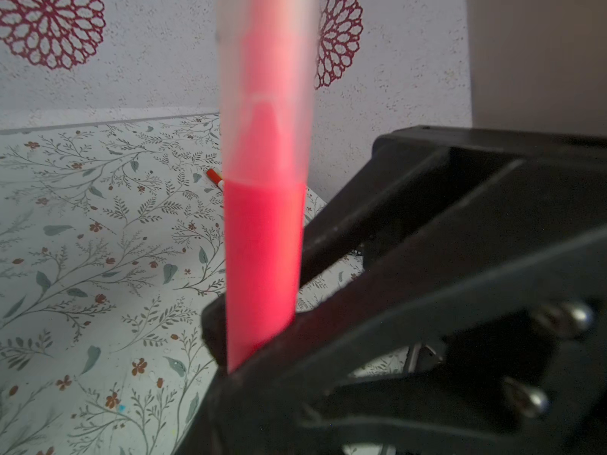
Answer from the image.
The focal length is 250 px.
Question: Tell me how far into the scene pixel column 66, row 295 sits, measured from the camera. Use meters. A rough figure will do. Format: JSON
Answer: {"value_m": 0.26}

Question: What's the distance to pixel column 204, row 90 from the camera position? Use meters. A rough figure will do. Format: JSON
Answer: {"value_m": 0.68}

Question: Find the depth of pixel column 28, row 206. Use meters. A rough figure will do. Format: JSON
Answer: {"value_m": 0.30}

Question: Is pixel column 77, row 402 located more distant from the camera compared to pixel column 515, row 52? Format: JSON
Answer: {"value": true}

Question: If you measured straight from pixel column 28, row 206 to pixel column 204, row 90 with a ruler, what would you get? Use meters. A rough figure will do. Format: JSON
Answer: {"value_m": 0.52}

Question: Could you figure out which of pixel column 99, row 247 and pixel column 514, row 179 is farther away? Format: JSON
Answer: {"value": "pixel column 99, row 247"}

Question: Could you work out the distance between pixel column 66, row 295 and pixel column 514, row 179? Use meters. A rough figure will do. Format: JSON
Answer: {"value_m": 0.39}

